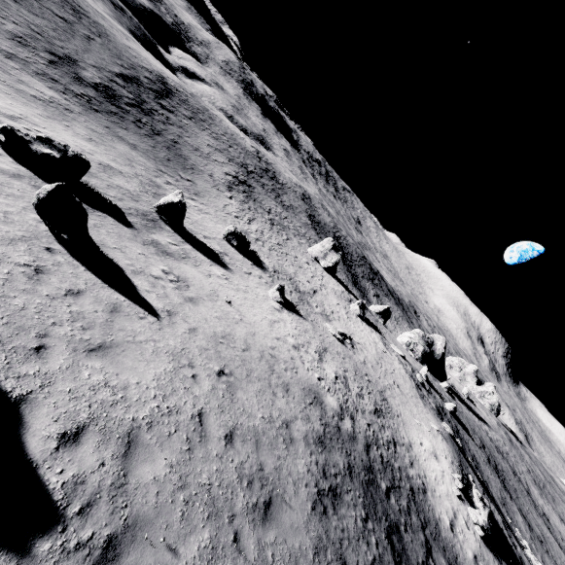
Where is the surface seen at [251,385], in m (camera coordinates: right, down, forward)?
(-1.17, 3.82, 11.59)

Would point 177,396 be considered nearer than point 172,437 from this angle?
No

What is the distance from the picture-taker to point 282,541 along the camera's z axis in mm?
7703

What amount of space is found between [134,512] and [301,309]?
23.2 meters

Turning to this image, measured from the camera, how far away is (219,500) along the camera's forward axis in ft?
23.3

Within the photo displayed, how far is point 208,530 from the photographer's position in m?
6.42

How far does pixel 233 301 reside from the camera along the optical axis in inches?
697

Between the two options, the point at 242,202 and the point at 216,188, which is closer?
the point at 216,188

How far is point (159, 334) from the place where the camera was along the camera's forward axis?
9.79 m

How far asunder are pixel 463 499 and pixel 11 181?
29.6 m

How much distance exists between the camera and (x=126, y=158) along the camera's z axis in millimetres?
27425

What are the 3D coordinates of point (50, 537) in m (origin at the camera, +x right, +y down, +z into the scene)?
(-3.41, 3.73, 4.53)

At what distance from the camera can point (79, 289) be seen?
8648 mm

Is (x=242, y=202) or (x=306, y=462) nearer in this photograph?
(x=306, y=462)

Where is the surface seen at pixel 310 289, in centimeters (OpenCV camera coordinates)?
(333, 78, 3723)

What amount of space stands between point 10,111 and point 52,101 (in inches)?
323

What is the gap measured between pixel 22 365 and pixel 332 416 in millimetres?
12687

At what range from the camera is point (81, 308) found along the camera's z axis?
816cm

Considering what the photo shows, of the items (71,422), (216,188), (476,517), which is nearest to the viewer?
(71,422)

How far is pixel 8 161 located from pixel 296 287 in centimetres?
2518

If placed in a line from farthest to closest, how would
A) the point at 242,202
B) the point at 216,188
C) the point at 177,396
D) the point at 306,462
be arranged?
the point at 242,202
the point at 216,188
the point at 306,462
the point at 177,396

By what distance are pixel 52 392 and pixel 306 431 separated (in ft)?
29.5

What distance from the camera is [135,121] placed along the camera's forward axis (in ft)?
115
